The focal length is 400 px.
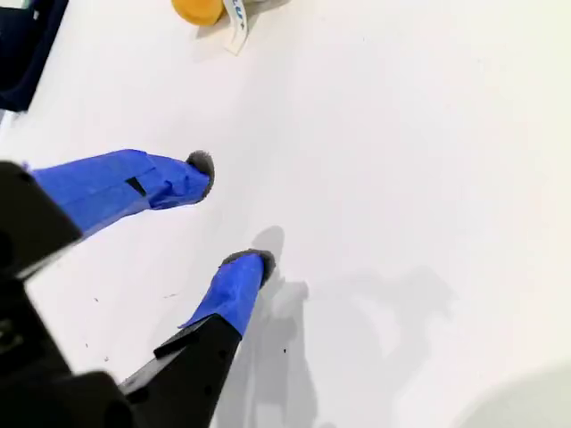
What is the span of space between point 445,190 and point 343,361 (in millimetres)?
66

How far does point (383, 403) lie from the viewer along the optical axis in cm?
12.3

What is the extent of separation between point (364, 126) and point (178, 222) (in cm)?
12.9

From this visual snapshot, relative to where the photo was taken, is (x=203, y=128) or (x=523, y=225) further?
(x=203, y=128)

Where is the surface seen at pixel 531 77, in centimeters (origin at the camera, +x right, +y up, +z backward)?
(7.3, 4.1, -12.1)

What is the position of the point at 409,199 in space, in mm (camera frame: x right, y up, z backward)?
(41, 5, -137)

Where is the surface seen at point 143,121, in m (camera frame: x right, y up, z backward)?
(-0.118, 0.074, -0.327)

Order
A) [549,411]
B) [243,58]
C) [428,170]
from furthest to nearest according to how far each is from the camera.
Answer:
[243,58], [428,170], [549,411]

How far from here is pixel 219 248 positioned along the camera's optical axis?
0.672 ft

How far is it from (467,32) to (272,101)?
9.9 centimetres

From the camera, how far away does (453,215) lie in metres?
0.125

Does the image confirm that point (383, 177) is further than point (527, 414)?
Yes

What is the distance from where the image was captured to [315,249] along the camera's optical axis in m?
0.160

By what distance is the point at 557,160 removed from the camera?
0.361 feet

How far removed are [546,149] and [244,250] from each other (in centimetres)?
12.5

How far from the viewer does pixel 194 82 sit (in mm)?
283

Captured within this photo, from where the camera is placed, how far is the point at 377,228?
14.3 centimetres

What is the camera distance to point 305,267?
16.0 cm

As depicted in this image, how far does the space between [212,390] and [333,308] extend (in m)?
0.066

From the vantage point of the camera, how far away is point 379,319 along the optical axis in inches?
5.18

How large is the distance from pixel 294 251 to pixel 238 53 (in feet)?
0.480

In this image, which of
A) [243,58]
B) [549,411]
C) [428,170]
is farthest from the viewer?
[243,58]
